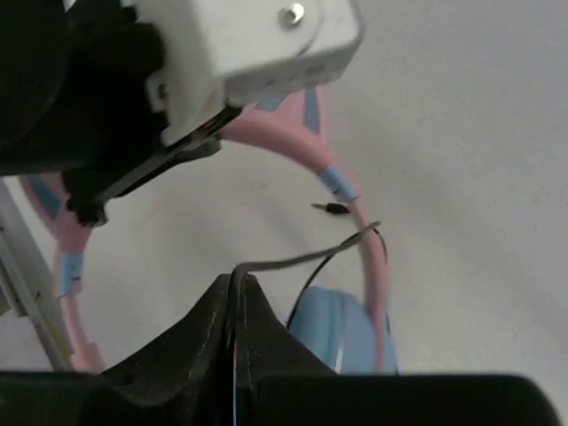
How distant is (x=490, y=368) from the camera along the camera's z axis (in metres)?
0.38

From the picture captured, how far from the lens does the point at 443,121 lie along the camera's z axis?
1.510ft

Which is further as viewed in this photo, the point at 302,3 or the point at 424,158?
the point at 424,158

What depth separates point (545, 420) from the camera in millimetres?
35

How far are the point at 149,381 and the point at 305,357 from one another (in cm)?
2.8

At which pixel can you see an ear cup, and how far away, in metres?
(343, 325), 0.266 metres

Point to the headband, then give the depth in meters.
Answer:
(297, 143), 0.278 meters

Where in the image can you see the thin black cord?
(322,253)

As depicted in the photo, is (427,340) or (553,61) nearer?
(427,340)

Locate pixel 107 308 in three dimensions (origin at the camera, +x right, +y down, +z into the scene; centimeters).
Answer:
(-15.4, 8.3, 43.5)

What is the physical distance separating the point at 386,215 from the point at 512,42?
0.683ft

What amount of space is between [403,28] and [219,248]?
279mm

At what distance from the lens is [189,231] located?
0.45m

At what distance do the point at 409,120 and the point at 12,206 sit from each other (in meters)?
0.39

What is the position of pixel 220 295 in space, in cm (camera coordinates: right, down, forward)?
(-1.5, 2.0, 12.1)

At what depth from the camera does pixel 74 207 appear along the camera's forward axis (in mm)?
221

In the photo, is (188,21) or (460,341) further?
(460,341)

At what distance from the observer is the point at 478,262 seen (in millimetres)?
409

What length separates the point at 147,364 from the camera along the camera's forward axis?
79 millimetres

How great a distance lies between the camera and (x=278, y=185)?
1.505ft
